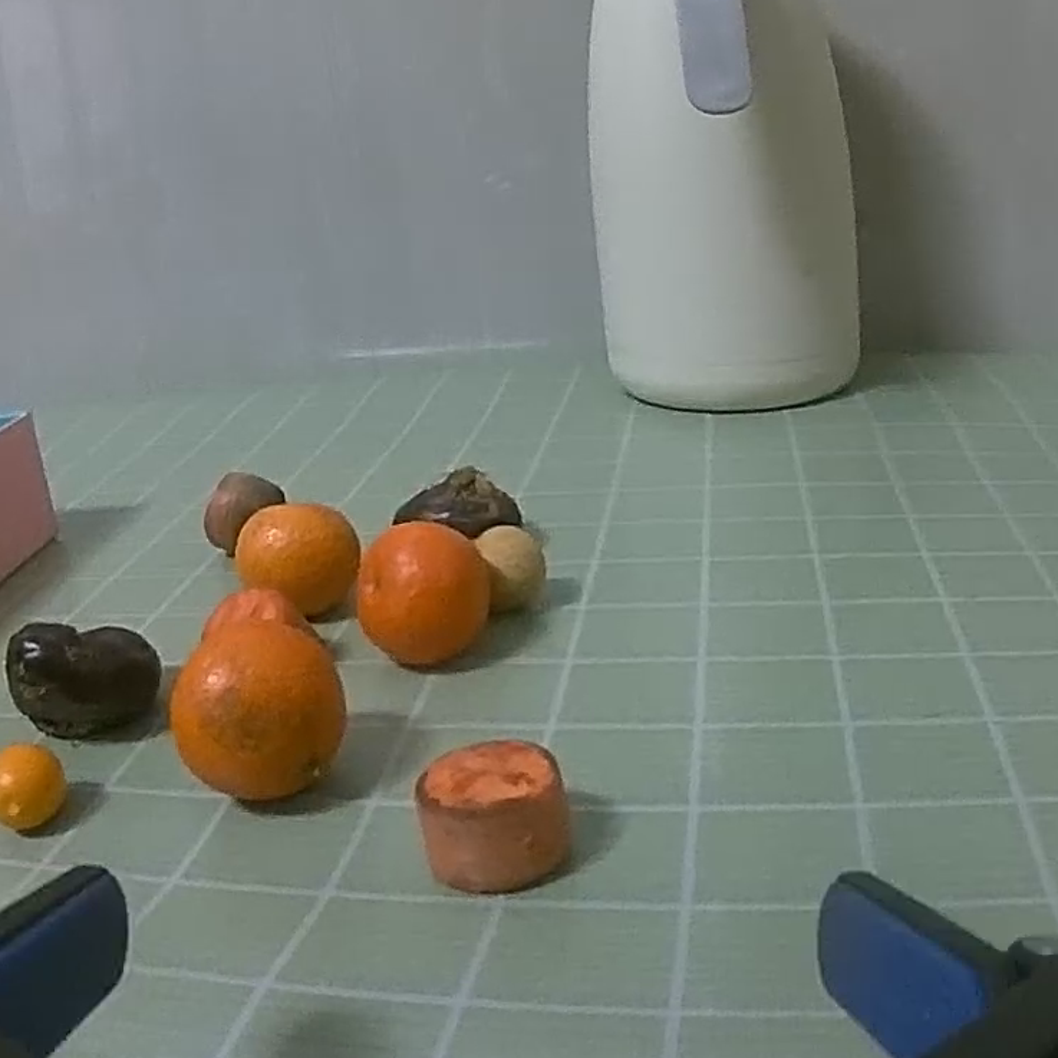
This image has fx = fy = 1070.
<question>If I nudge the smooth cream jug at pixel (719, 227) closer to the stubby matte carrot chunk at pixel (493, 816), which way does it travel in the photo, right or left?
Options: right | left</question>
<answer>left</answer>
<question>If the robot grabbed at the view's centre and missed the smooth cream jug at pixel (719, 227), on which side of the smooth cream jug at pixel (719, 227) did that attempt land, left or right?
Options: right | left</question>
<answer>left</answer>
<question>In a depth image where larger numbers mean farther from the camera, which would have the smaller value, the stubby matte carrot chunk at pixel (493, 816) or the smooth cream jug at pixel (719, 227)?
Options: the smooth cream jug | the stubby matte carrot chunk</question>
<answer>the stubby matte carrot chunk</answer>
